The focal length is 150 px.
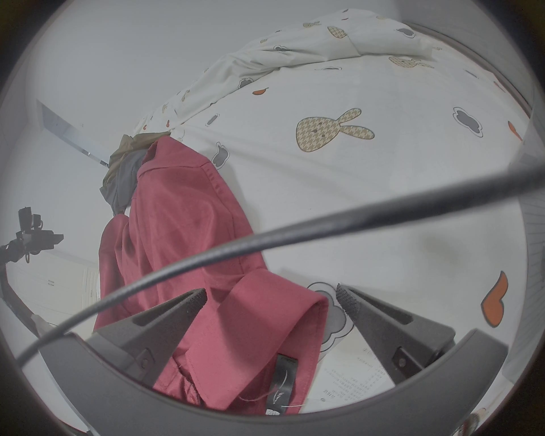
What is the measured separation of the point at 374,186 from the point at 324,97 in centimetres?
15.1

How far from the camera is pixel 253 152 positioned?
0.176 m

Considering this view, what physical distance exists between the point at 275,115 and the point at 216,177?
0.418 ft

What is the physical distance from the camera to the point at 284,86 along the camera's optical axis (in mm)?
214

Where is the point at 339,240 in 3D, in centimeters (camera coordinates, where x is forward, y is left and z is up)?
(9.9, -4.8, -1.6)

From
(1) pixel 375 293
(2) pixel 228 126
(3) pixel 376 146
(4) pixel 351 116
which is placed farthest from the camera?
(2) pixel 228 126

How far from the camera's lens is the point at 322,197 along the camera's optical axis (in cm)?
11.6

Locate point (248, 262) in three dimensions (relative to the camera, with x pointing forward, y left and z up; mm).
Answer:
(113, 19, -35)

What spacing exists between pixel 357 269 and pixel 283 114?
20.5 cm

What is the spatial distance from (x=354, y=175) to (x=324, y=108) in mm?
109

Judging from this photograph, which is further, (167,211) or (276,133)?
(276,133)

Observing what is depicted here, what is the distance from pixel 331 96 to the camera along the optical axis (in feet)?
0.505

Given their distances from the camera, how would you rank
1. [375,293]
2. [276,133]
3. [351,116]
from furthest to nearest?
[276,133] → [351,116] → [375,293]

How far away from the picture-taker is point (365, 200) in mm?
100

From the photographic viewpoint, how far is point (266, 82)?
25.8 centimetres

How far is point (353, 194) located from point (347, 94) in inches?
6.01

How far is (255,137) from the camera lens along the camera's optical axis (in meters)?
0.186

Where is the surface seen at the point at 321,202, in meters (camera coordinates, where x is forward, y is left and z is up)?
(0.115, -0.039, 0.013)

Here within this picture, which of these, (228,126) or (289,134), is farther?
(228,126)

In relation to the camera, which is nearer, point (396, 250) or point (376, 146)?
point (396, 250)

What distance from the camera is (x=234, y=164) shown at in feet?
0.605

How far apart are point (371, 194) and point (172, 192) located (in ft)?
0.572

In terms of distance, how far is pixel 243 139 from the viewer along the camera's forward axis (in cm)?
19.8
